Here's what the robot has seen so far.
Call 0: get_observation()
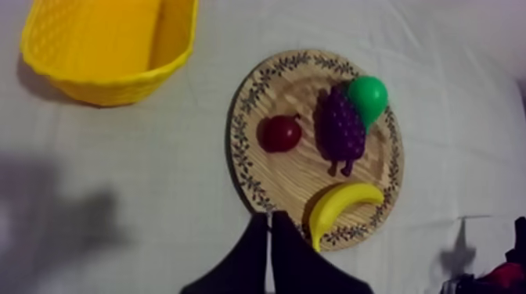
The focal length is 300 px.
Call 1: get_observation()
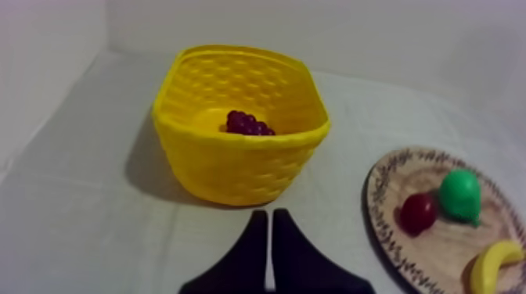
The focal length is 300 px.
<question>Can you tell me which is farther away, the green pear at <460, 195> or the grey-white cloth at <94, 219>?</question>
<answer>The green pear is further away.</answer>
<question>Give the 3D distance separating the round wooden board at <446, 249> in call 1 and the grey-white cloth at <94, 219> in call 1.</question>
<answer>Roughly 44.7 centimetres in a straight line.</answer>
